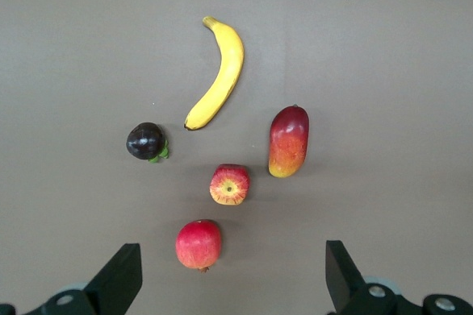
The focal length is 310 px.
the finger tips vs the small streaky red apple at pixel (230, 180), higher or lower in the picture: lower
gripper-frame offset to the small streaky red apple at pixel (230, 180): left 1.2 in; down 1.8 in; forward 12.9 in
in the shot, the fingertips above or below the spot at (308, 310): above
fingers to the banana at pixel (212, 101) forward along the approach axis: 13.8 in
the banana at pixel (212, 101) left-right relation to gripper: left
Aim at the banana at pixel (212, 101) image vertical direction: up
